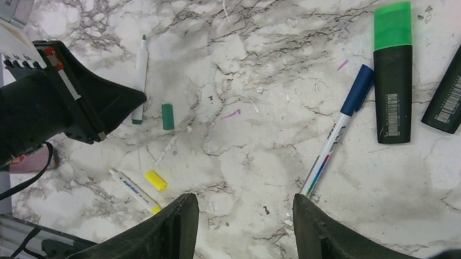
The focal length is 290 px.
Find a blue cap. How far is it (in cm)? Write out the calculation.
Position in the image: (363, 83)
Endpoints: (347, 115), (370, 69)
Span in the image = √((370 - 347)² + (115 - 69)²) = 51 px
Physical span ≈ 4.1 cm
Depth = focal length · physical span / span in the image = 290 · 4.1 / 51 = 23.3 cm
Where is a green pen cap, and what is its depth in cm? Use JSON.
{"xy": [393, 15], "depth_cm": 21.9}
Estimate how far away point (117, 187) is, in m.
0.419
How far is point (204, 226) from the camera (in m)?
0.344
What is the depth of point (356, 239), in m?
0.086
